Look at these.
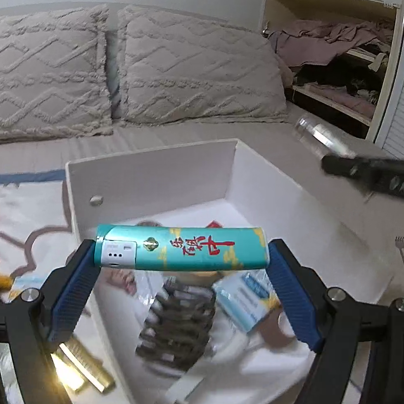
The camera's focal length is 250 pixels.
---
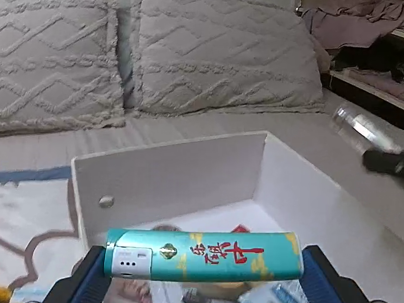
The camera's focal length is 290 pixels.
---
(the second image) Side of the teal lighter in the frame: left.
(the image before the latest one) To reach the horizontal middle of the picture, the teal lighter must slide right.
